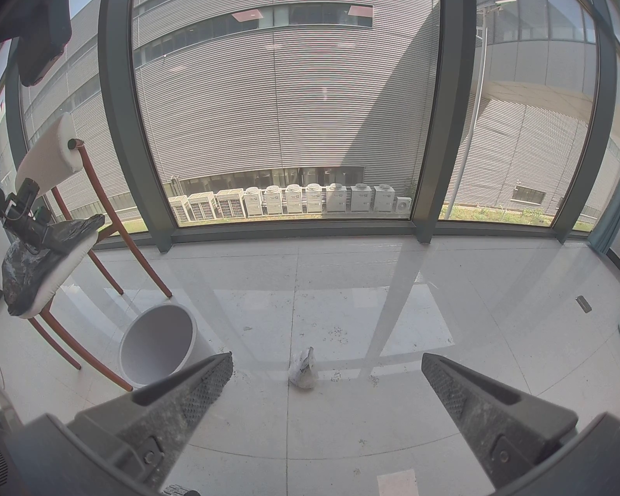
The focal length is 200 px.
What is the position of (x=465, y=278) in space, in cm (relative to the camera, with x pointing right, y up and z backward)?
(71.0, -13.5, -75.3)

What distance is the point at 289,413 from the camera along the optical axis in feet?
1.454

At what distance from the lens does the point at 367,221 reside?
1050 mm

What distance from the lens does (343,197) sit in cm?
103.2

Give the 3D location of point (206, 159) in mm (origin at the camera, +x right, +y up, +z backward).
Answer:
(-530, 454, -935)

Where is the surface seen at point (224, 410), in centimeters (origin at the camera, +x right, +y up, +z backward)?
(-25.4, -45.4, -44.8)

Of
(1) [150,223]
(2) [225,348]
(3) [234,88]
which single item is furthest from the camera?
(1) [150,223]

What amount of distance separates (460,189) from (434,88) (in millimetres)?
573

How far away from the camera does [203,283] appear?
84.3cm

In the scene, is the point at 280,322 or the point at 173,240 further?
the point at 173,240

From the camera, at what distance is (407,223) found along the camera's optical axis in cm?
102.8

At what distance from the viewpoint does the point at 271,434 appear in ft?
1.307

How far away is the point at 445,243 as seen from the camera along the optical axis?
95.9 cm

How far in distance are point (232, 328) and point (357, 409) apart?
487 mm

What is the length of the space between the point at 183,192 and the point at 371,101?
107.3cm

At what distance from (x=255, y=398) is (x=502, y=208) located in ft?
5.476

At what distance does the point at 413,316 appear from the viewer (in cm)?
64.7

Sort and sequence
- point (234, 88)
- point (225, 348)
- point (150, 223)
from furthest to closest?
point (150, 223), point (234, 88), point (225, 348)

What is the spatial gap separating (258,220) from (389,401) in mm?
1032

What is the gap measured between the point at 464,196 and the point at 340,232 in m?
0.781

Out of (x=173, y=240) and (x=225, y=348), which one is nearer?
(x=225, y=348)

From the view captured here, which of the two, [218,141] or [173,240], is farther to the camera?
[173,240]

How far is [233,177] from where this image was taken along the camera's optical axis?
39.05 inches
